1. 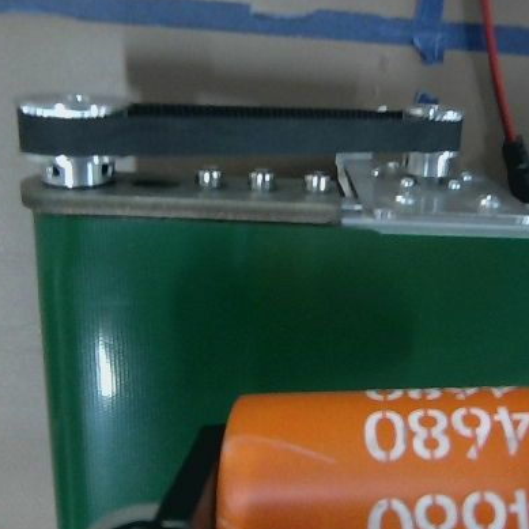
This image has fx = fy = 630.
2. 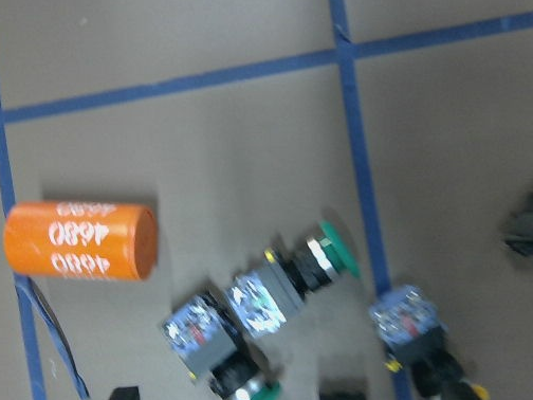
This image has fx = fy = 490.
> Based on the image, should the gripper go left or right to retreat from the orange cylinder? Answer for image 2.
right
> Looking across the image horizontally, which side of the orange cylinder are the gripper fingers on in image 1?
left
